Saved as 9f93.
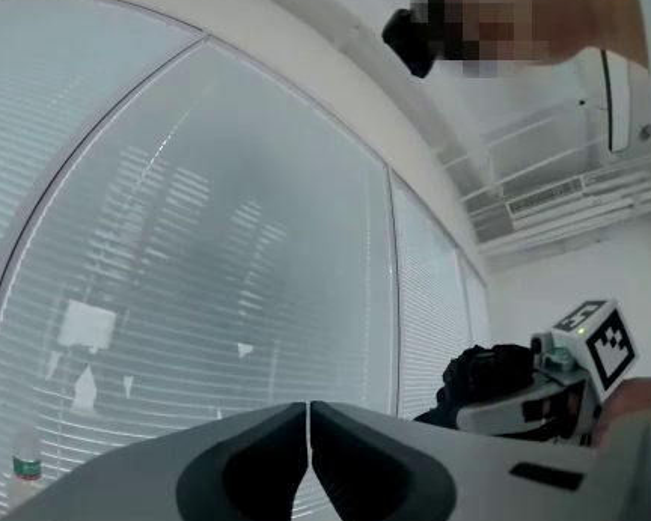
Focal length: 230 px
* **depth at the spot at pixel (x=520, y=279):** 2.28 metres
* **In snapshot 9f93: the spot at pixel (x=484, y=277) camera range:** 2.36 metres
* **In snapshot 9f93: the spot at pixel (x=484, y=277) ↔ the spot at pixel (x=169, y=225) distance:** 2.91 metres
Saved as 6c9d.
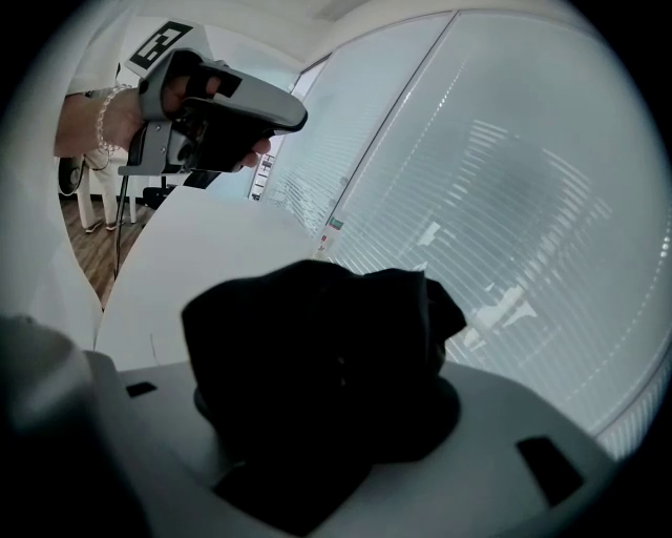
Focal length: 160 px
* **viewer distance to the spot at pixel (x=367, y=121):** 0.51 metres
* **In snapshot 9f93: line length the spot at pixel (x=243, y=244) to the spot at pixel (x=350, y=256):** 0.37 metres
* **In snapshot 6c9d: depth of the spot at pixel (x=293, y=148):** 0.98 metres
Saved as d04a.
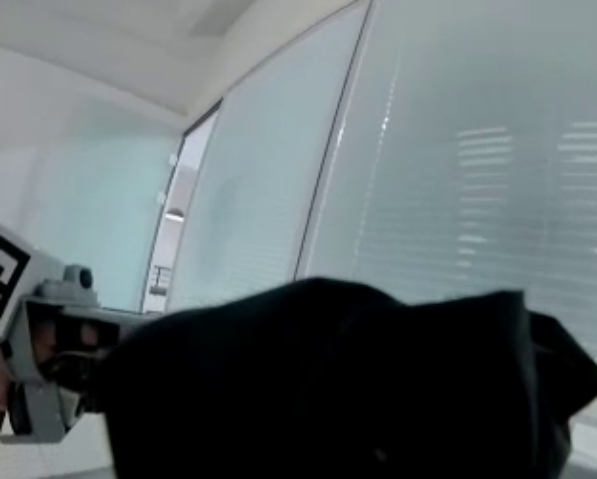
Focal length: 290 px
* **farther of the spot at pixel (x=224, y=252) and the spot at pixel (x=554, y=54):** The spot at pixel (x=224, y=252)
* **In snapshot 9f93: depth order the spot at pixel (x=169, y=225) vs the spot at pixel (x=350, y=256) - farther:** The spot at pixel (x=350, y=256)
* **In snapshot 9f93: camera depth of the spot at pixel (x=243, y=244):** 0.51 metres
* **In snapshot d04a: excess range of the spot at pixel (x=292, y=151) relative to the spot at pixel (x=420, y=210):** 0.42 metres
